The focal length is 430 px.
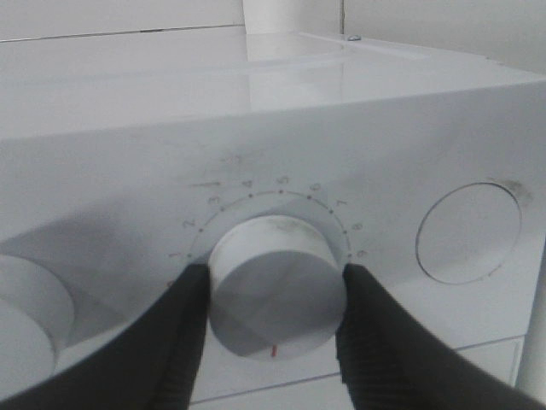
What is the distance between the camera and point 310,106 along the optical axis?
10.2cm

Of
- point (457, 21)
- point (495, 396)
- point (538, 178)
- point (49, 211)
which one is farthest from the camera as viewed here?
point (457, 21)

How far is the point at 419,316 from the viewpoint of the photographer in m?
0.136

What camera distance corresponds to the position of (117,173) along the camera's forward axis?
0.339 feet

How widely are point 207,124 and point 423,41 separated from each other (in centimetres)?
16.8

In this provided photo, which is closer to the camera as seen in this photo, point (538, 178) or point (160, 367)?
point (160, 367)

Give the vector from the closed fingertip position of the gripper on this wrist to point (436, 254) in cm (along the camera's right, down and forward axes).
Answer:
(4.8, -1.2, 0.5)

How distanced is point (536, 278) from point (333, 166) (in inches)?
3.40

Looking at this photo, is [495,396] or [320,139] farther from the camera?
[320,139]

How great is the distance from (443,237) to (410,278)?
1.6 cm

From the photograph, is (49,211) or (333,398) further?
(333,398)

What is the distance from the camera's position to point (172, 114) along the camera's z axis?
10.3 centimetres

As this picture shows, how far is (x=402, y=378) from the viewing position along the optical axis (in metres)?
0.075

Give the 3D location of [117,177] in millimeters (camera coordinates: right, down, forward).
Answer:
(-38, -3, 104)

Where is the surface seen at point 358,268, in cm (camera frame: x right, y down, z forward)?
(2.4, 2.2, 12.1)

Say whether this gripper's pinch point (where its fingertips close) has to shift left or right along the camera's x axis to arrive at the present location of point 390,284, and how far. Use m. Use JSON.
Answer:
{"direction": "right", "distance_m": 0.035}

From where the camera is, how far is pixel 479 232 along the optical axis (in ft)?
0.413

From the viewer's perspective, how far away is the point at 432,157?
0.370 feet

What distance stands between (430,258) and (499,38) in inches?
3.95

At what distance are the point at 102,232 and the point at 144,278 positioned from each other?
0.016 meters

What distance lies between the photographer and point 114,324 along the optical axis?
11.8 cm

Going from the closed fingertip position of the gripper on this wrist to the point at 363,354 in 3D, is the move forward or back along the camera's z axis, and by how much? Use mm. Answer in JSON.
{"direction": "back", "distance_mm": 24}

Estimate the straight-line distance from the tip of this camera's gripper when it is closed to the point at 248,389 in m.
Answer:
0.035

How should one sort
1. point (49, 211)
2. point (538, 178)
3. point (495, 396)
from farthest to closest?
point (538, 178) → point (49, 211) → point (495, 396)

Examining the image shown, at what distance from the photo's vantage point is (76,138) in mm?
99

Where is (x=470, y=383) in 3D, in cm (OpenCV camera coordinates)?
(3.2, 3.1, 6.9)

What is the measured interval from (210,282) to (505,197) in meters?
0.086
